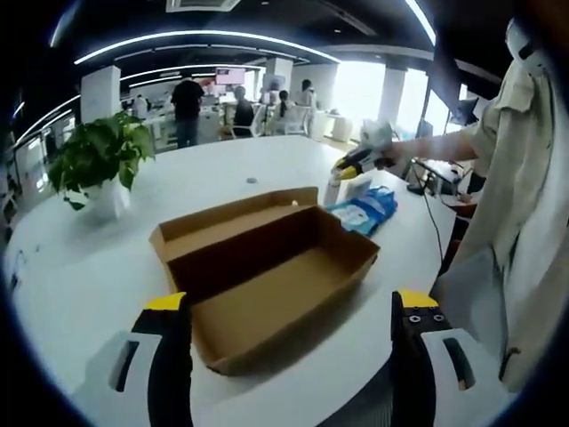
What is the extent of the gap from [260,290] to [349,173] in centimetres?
33.4

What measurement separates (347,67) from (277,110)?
3569mm

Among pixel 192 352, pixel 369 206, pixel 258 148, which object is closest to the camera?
pixel 192 352

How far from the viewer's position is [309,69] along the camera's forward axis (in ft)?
16.82

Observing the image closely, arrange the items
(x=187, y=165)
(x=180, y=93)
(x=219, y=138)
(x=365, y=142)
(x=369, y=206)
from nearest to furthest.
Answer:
(x=365, y=142)
(x=369, y=206)
(x=187, y=165)
(x=180, y=93)
(x=219, y=138)

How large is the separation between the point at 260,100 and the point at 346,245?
390.6 centimetres

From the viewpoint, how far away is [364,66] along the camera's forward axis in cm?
395.1

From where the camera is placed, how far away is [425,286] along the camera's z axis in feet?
1.03

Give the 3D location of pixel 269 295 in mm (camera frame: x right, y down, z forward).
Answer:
(-36, 137, 285)

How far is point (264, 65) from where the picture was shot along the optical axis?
16.150ft

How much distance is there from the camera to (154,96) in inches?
150.88

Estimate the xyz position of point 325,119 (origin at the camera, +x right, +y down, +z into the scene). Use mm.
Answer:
(893, -2402, 4441)

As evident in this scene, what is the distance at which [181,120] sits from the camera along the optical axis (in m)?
2.13

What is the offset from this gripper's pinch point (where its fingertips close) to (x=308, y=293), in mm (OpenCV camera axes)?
(30, 87, 173)

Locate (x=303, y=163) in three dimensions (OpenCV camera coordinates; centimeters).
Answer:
(5.4, -21.8, 82.6)

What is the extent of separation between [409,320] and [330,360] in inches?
8.13

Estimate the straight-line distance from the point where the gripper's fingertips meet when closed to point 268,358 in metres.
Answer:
0.17

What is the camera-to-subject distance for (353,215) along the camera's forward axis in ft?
1.47

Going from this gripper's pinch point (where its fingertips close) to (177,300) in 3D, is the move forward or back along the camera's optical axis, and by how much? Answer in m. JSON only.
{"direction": "back", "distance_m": 0.039}

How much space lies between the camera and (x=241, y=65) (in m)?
4.91

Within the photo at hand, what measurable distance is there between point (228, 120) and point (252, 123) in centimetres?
102.6

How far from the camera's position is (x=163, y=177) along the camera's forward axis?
59.3cm

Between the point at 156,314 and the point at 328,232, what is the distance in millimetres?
327

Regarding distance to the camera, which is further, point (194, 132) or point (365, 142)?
point (194, 132)

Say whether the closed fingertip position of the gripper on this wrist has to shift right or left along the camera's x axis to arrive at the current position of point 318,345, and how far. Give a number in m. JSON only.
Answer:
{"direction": "right", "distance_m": 0.042}

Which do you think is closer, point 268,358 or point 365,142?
point 268,358

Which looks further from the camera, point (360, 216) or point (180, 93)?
point (180, 93)
